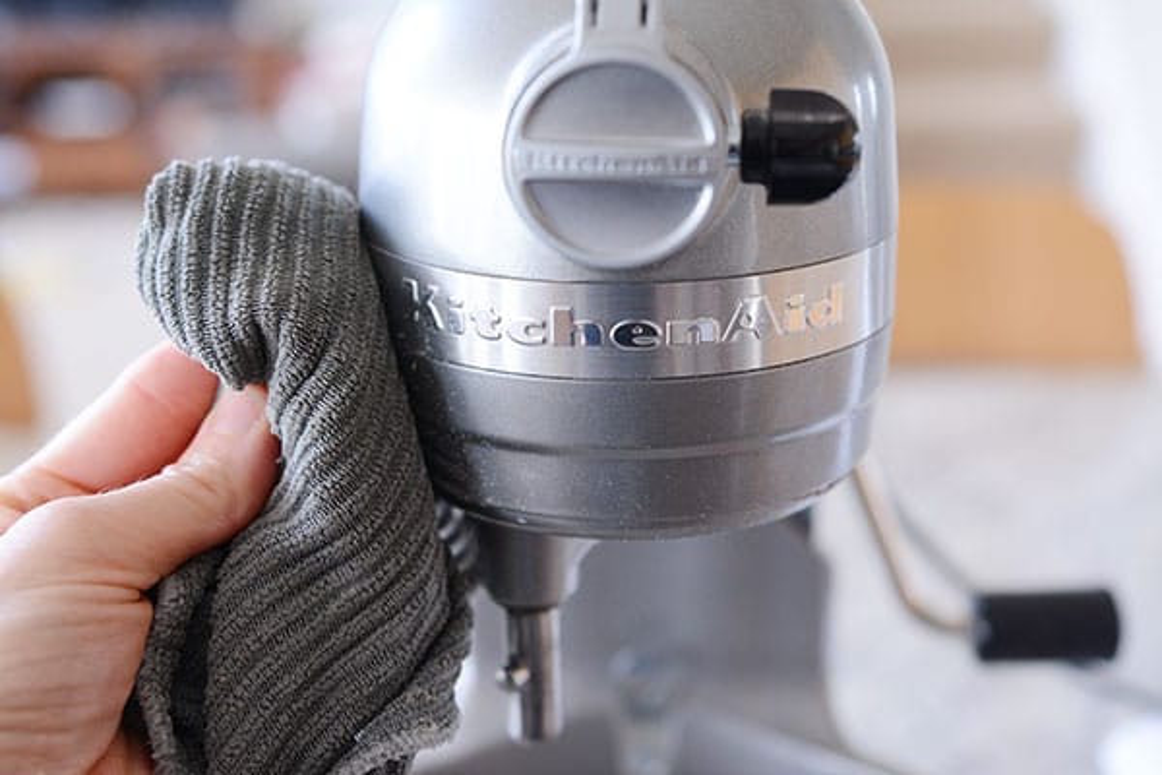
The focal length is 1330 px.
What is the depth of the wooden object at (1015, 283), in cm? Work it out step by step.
Edge pixels: (897, 272), (1126, 272)
True size ≈ 19.3 cm
Size in pixels = 1126 - 897 = 229 px
Depth = focal length · true size / size in pixels = 1330 · 19.3 / 229 = 112.1 cm
